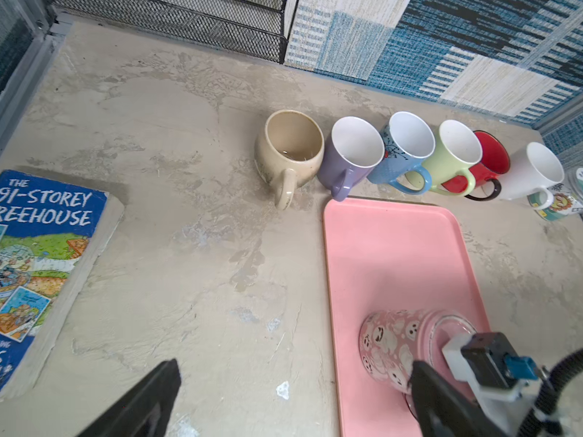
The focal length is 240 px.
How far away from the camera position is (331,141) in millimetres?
349

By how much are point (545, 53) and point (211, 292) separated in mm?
815

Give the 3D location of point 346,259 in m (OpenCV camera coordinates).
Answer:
(0.085, 0.059, 0.381)

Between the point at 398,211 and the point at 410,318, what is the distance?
0.697 feet

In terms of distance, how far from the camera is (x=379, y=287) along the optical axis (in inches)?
14.85

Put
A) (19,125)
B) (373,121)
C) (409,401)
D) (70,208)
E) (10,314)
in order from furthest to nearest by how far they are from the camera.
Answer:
(373,121)
(19,125)
(409,401)
(70,208)
(10,314)

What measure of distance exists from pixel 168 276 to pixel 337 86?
0.47 meters

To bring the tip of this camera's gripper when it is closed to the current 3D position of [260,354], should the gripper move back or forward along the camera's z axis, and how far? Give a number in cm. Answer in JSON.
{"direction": "forward", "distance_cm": 21.4}

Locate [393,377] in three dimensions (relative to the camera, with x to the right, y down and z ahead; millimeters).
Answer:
(115, 167, 279)

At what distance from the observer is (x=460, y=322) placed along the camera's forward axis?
245 millimetres

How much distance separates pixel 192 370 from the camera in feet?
0.94

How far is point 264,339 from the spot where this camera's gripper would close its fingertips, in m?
0.24

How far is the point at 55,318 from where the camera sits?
0.26 meters

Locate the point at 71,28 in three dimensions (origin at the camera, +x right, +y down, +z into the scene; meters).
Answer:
(-0.380, -0.308, 0.417)

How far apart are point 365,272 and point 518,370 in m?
0.20

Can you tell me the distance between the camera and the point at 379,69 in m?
0.55

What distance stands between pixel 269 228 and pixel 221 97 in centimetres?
24.7

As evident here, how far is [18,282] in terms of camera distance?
0.25 meters

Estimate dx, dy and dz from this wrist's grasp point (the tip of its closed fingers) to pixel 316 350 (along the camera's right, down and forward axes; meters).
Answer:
(0.033, 0.113, 0.231)

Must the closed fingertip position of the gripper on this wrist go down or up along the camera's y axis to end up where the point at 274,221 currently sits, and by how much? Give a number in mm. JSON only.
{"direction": "up", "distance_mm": 44}

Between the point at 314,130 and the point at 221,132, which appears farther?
the point at 221,132

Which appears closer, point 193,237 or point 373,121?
point 193,237

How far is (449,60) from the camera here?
1.749 feet

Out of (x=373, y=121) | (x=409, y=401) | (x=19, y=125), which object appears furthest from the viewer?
(x=373, y=121)

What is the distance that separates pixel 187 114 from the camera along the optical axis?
1.334 feet

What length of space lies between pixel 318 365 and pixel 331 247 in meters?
0.15

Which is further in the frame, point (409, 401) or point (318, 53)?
point (318, 53)
